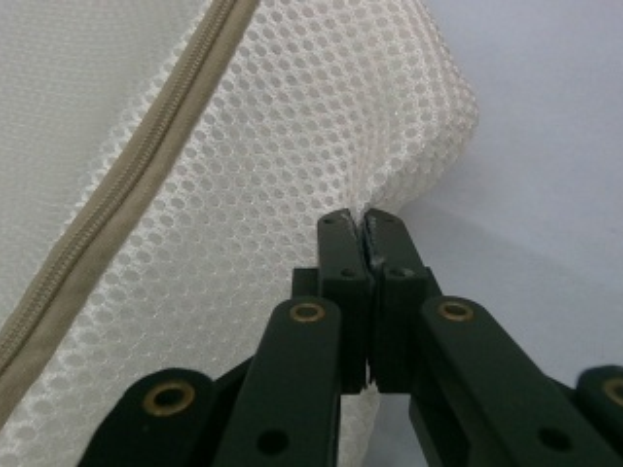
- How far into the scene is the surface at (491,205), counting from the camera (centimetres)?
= 12.4
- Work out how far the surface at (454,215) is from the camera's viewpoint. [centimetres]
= 12.6
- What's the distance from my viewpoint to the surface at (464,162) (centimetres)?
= 13.3
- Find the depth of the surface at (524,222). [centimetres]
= 11.9
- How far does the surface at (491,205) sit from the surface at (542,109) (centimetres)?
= 3.9
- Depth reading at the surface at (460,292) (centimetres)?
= 11.6
